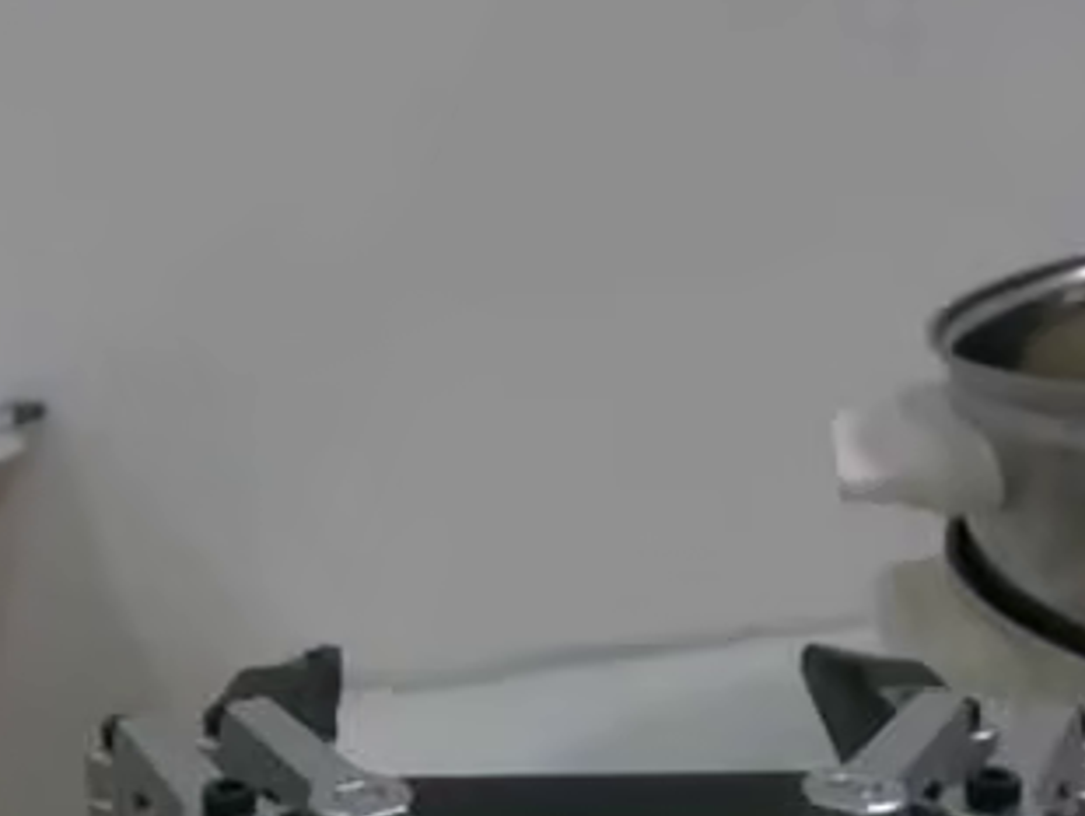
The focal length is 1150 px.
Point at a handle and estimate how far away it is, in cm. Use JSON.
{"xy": [911, 453], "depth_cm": 33.2}
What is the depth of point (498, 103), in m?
0.646
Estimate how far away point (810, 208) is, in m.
0.635
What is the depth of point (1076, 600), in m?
0.300
